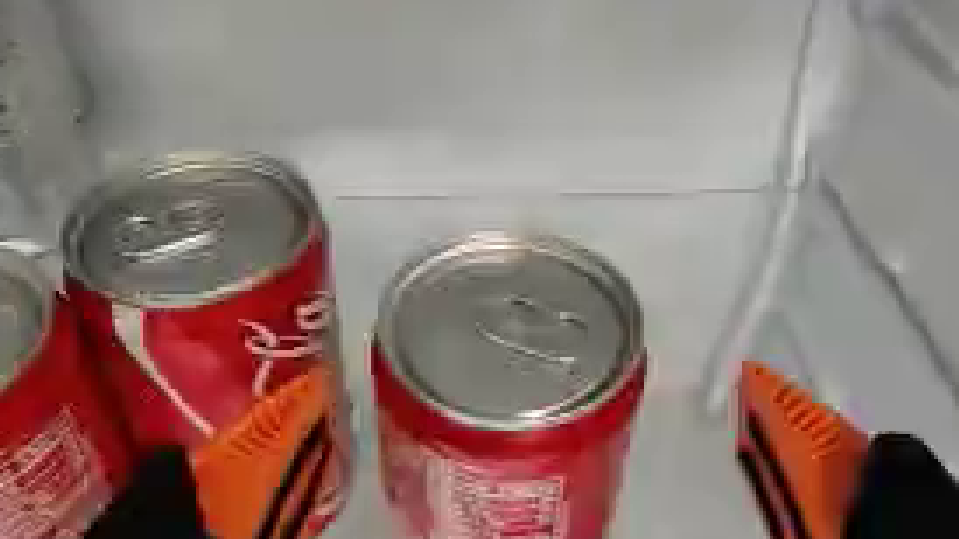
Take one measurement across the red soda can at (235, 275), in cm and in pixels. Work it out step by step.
Real size ~ 5.3 cm
Opposite edges: (90, 338), (328, 236)
Size in pixels = sqrt((328 - 90)**2 + (338 - 236)**2) = 259 px
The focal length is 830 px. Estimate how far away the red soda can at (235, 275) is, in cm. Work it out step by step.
Distance from the camera = focal length * real size / size in pixels = 830 * 5.3 / 259 = 17.0 cm
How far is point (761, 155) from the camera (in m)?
0.400
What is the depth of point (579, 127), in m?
0.380
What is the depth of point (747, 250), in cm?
42.3
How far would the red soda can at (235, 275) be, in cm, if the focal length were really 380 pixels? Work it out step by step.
Distance from the camera = focal length * real size / size in pixels = 380 * 5.3 / 259 = 7.8 cm
